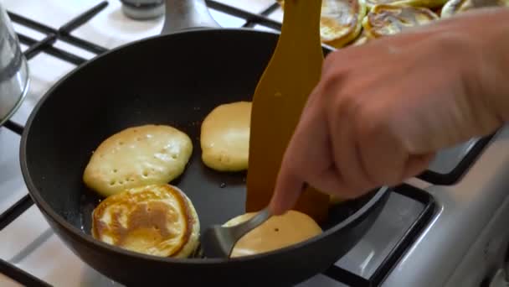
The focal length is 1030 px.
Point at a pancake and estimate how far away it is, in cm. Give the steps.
Pixel: (137, 159)
Opposite edges: (83, 176), (191, 142)
Size in pixels = √((191 − 83)² + (176 − 142)²) = 113 px
Real size ≈ 7.8 cm
Depth = focal length × real size / size in pixels = 1030 × 7.8 / 113 = 71.1 cm
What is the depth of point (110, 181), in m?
0.69
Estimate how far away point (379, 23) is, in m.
0.82
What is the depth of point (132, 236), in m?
0.63
